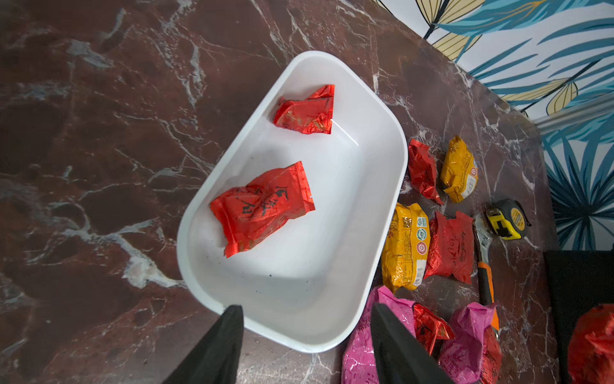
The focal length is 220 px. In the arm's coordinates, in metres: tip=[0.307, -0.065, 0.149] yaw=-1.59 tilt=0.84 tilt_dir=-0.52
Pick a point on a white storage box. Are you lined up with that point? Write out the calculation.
White storage box: at (299, 283)
Spot straight below the gripper: (241, 276)
Gap right in the image ≈ 0.062 m
Gap up in the image ≈ -0.010 m
Image right, in the arm's axes = (cos(yaw), sin(yaw)) = (cos(-1.59), sin(-1.59)) = (-0.019, -1.000)
Image up, in the arm's axes = (-sin(yaw), cos(yaw)) = (1.000, -0.019)
Move = gap right × image right + gap up × image up = 0.062 × (-0.019, -1.000) + (-0.010) × (1.000, -0.019) = (-0.011, -0.062) m
Goal = tip + move = (0.307, -0.065) + (-0.011, -0.062) = (0.296, -0.127) m
Distance to move = √((-0.011)² + (-0.062)²) = 0.063 m
Lined up (within 0.02 m)? 0.063 ≥ 0.02, so no
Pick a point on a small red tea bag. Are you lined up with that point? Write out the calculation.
Small red tea bag: at (305, 116)
Spot straight below the gripper: (241, 276)
Gap right in the image ≈ 0.052 m
Gap up in the image ≈ 0.159 m
Image right, in the arm's axes = (cos(yaw), sin(yaw)) = (cos(-1.59), sin(-1.59)) = (-0.019, -1.000)
Image up, in the arm's axes = (-sin(yaw), cos(yaw)) = (1.000, -0.019)
Move = gap right × image right + gap up × image up = 0.052 × (-0.019, -1.000) + 0.159 × (1.000, -0.019) = (0.158, -0.055) m
Goal = tip + move = (0.307, -0.065) + (0.158, -0.055) = (0.465, -0.120) m
Distance to move = √(0.158² + (-0.055)²) = 0.167 m
Lined up (within 0.02 m)? 0.167 ≥ 0.02, so no
